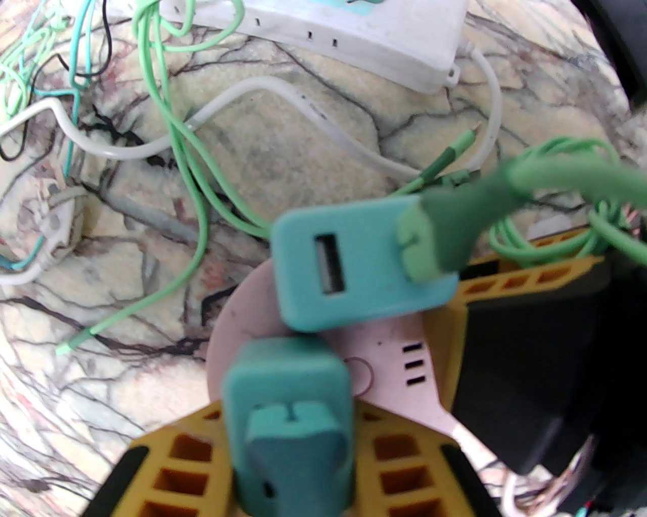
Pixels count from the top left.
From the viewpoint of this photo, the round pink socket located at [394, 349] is 0.107 m away.
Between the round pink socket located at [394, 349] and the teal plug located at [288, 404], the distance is 0.056 m.
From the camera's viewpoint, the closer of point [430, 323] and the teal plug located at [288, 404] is the teal plug located at [288, 404].
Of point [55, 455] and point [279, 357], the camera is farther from point [55, 455].
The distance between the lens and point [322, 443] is 0.057 m.
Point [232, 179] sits 0.152 m from the camera.
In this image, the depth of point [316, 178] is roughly 0.149 m.
